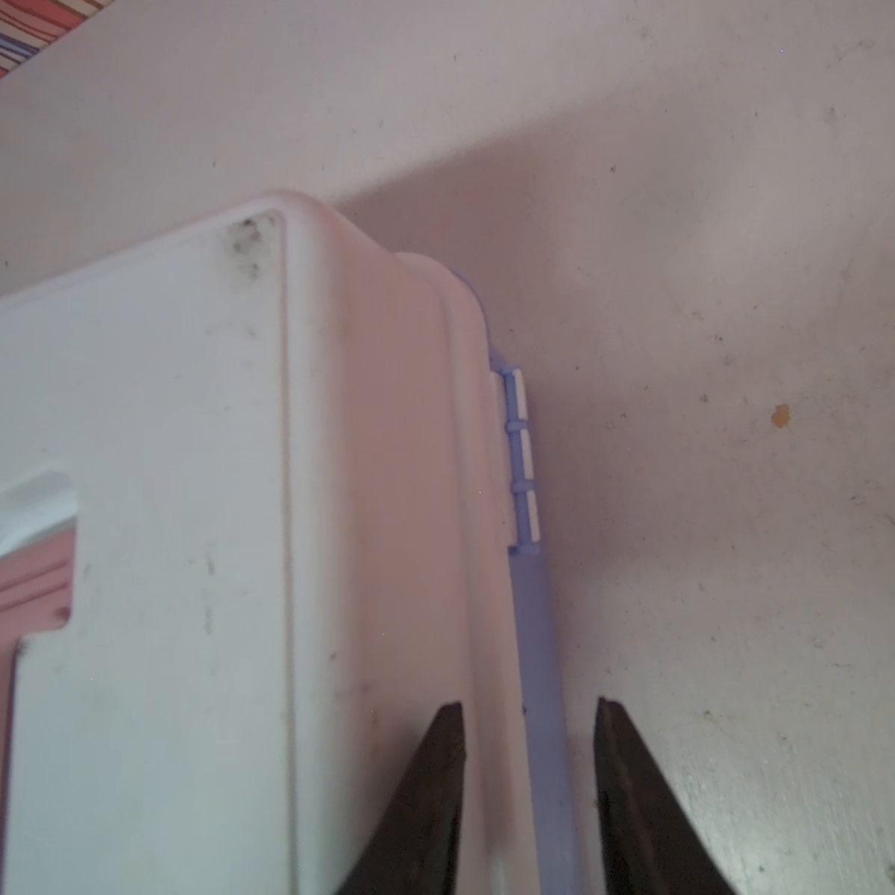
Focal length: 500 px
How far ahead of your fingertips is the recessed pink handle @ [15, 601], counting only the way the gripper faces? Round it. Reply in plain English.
In the gripper's forward direction, the gap from the tips to the recessed pink handle @ [15, 601] measures 0.02 m.
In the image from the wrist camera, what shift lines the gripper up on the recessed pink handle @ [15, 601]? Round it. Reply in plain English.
To line the gripper up with the recessed pink handle @ [15, 601], it should move 0.11 m to the left and 0.01 m up.
